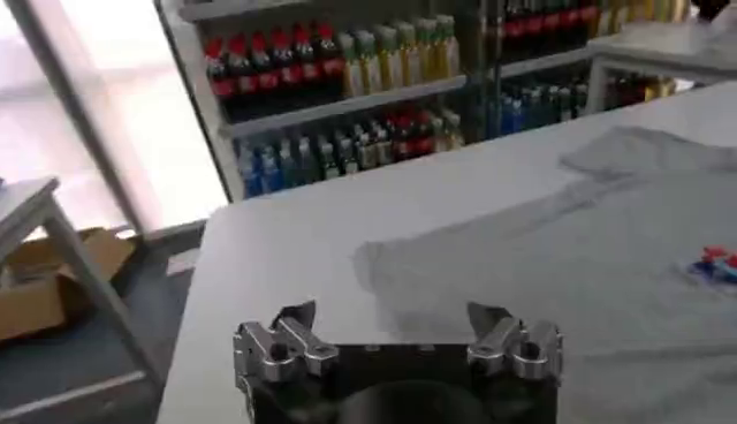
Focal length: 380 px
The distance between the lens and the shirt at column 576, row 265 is 382 millimeters.
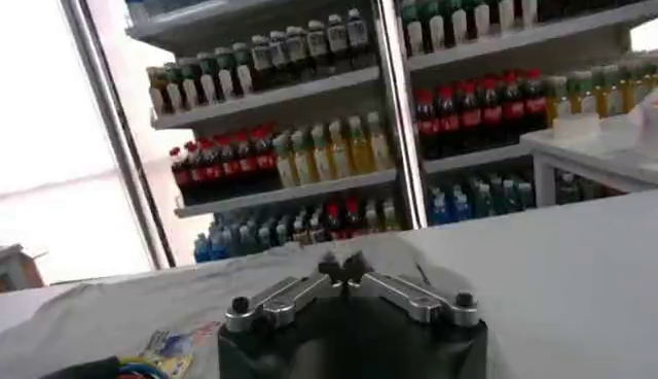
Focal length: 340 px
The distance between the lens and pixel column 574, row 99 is 1108 millimeters.
